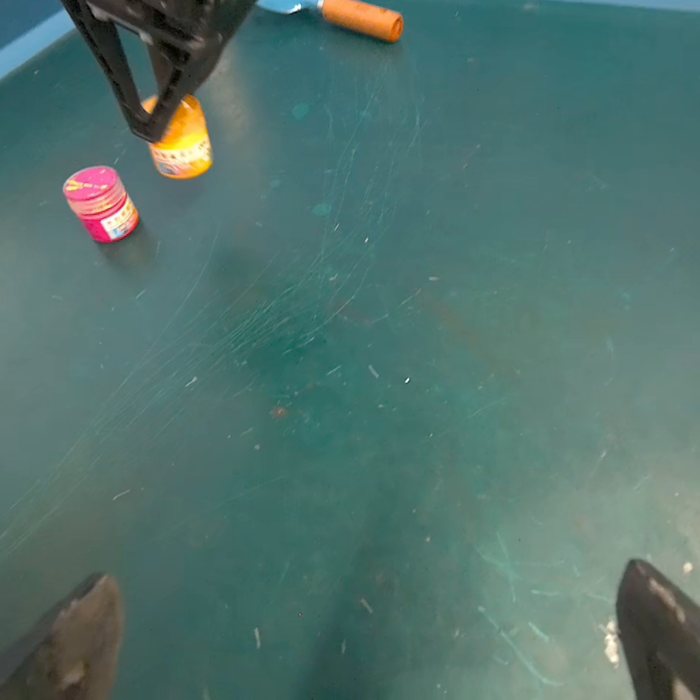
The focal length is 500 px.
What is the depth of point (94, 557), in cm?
20.7
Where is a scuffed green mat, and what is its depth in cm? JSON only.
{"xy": [509, 314], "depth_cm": 26.6}
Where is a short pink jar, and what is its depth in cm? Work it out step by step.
Position in the image: (99, 201)
Edge pixels: (78, 217), (126, 191)
Apparent span = sqrt((126 - 78)^2 + (217 - 191)^2) = 55 px
Actual span ≈ 3.2 cm
Depth = focal length * actual span / apparent span = 500 * 3.2 / 55 = 29.1 cm
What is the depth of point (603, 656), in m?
0.177
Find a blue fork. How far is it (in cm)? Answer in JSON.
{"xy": [333, 10], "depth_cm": 45.4}
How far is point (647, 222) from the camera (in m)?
0.299
